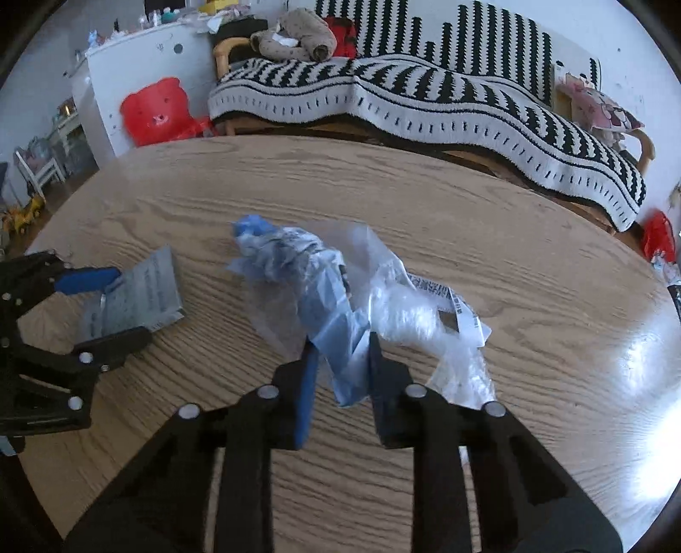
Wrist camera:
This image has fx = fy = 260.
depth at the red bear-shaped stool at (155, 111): 769 millimetres
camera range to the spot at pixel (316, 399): 122 millimetres
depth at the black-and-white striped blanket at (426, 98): 554 millimetres
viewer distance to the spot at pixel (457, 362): 122 millimetres
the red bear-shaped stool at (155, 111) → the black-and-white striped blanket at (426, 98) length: 1123 millimetres
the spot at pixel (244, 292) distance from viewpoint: 161 millimetres
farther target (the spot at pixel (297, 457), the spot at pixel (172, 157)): The spot at pixel (172, 157)
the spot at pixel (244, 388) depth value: 124 millimetres
